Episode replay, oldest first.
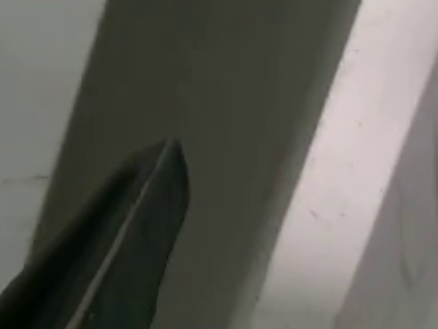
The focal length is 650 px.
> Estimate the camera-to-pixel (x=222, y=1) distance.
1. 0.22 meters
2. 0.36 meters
2
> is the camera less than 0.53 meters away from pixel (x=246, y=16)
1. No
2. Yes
2
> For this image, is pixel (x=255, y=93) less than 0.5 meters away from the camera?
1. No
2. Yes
2
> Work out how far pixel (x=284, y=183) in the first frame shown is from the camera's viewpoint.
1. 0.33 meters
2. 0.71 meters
1
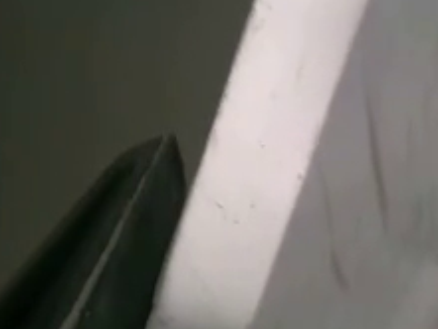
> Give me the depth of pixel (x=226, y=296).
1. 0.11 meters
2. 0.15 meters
1
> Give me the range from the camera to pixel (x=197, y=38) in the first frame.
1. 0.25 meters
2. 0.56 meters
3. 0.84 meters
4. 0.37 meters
4
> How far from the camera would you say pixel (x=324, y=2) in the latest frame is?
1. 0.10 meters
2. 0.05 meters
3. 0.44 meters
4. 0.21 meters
1
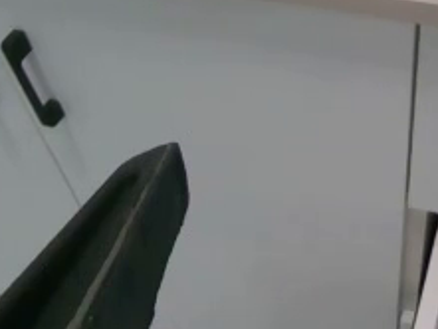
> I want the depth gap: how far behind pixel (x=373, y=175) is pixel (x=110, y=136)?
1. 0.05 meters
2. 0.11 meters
2
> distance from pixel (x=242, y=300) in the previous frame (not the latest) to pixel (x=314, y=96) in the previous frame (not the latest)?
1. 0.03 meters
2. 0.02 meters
1
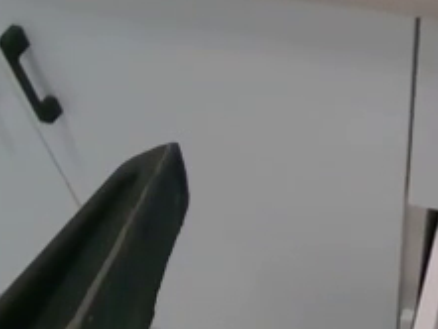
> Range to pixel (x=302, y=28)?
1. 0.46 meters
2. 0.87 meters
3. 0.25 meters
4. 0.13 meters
1
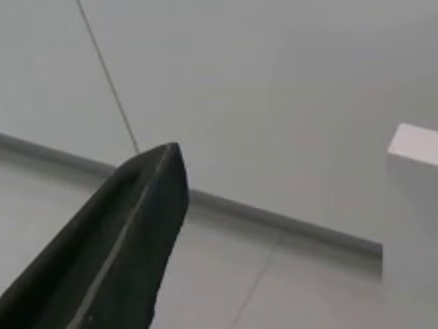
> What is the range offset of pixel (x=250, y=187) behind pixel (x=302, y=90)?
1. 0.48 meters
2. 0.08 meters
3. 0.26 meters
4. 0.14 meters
4
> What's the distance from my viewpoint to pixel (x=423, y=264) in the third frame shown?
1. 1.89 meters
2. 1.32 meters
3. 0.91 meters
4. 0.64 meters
4
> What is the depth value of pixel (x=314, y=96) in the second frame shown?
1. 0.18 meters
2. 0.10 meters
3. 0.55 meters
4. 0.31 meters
2
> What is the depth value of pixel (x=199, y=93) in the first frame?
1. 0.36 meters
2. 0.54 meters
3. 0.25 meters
1
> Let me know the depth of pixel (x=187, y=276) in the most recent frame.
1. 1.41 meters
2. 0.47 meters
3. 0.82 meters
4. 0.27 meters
3
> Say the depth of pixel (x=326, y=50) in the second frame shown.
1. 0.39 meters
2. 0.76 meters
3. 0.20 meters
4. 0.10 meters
4
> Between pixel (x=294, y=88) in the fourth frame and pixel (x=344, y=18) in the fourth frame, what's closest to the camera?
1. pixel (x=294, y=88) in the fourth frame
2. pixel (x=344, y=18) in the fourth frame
2
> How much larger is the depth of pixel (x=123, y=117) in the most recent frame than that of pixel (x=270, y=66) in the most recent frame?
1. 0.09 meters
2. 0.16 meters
2
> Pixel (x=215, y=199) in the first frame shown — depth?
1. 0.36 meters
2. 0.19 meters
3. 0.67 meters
1
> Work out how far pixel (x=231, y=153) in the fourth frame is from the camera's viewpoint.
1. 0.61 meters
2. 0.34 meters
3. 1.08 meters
1
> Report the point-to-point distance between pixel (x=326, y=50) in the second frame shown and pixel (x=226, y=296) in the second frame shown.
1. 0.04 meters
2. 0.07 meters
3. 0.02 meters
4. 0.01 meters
1
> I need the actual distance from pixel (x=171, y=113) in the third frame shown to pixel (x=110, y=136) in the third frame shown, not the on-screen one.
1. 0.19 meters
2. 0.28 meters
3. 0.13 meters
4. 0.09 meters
4
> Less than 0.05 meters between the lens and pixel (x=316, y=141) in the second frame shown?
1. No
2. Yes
1
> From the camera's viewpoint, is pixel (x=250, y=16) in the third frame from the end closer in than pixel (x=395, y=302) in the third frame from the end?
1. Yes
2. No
1
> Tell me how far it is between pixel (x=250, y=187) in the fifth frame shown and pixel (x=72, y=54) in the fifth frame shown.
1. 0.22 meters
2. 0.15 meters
1
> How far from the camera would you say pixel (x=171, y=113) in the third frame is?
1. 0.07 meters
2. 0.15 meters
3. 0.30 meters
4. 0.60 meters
4
